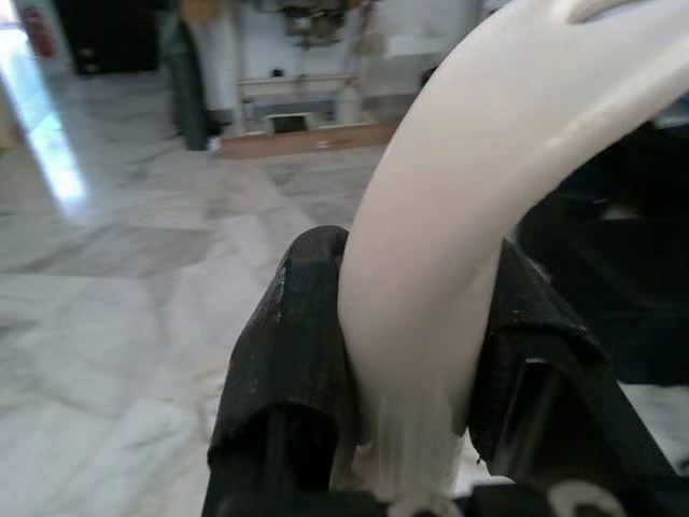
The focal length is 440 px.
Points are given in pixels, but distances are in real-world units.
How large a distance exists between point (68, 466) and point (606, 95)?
1.10 m

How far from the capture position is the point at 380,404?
0.207 ft

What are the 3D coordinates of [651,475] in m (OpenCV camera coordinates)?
(0.050, 0.037, 0.073)

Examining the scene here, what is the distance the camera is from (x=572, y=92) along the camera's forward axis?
6.5 cm

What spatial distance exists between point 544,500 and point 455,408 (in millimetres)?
25

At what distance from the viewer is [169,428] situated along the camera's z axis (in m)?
0.93

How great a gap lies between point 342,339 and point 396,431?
0.02 m

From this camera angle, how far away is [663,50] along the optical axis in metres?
0.06

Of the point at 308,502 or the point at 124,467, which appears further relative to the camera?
the point at 124,467

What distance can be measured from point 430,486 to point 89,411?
3.638 feet

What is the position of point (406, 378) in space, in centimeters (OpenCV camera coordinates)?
(0.8, 1.8, 6.0)

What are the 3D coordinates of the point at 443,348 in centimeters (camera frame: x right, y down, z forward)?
(1.3, 1.3, 5.8)

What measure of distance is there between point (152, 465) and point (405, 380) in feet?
3.27

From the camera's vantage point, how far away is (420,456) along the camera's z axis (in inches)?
2.75

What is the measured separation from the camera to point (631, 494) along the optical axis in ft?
0.24

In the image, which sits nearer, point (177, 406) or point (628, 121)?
point (628, 121)

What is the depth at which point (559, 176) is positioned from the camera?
0.236ft

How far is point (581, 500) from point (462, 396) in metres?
0.03

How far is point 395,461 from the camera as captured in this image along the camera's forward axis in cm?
7.0

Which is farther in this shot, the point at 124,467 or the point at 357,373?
the point at 124,467

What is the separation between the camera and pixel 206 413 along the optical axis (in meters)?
0.95
